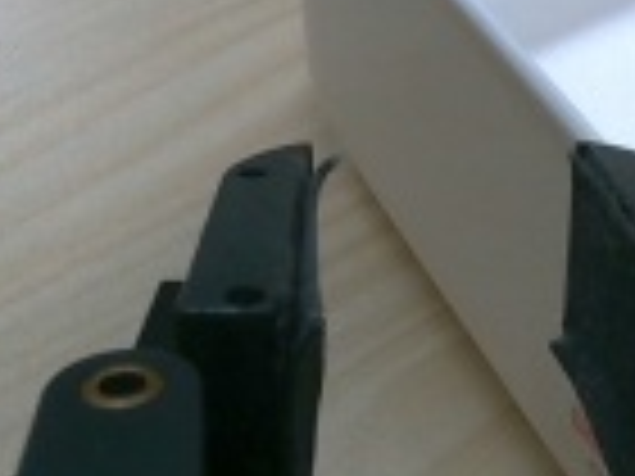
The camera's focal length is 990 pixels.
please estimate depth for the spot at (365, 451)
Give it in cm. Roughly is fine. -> 18 centimeters.
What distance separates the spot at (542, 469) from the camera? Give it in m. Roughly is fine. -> Maybe 0.18 meters.
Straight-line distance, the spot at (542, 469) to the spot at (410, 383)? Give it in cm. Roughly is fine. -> Close to 3 centimeters.
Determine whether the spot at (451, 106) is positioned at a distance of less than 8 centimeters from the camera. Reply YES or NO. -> NO
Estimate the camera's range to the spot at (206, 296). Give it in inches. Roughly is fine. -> Roughly 3 inches from the viewpoint.
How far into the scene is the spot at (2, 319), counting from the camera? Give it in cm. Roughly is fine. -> The depth is 20 centimeters.
